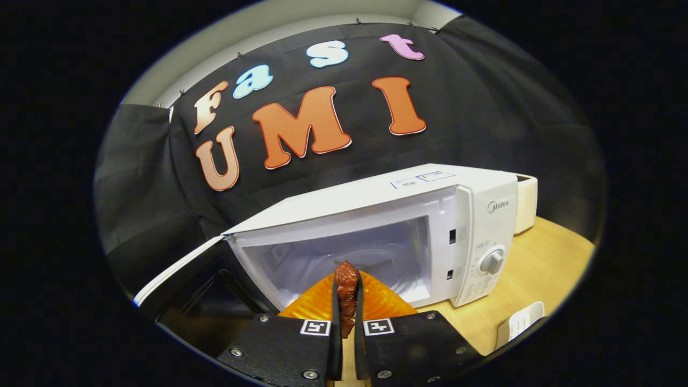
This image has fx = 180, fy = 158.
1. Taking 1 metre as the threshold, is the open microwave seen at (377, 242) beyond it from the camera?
no
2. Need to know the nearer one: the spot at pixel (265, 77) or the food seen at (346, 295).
The food seen at (346, 295).
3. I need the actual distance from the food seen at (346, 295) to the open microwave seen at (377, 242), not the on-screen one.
Best guess: 39.8 centimetres.
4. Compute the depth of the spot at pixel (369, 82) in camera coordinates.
Roughly 54.1 centimetres from the viewpoint.
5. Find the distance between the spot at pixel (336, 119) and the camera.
I'd say 58.7 centimetres.
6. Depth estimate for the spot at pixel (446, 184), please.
19.3 centimetres, roughly.
